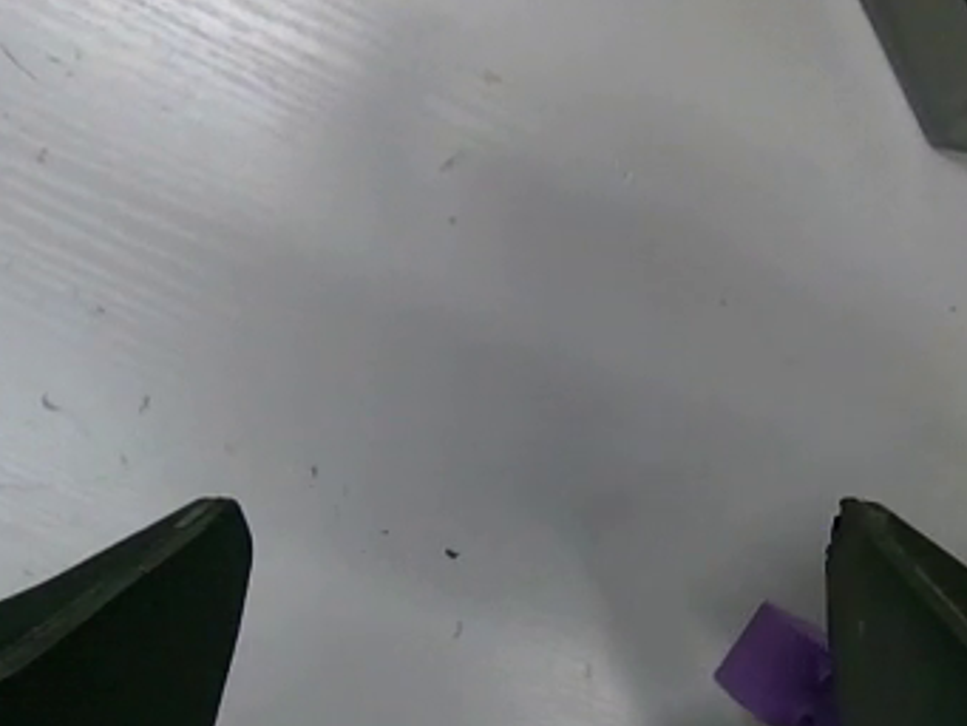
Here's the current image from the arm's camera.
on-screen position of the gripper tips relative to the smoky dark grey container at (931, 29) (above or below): Below.
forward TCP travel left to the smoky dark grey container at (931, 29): 17.5 centimeters.
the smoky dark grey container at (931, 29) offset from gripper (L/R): Right by 10.4 centimeters.
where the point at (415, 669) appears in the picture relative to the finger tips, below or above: Below.
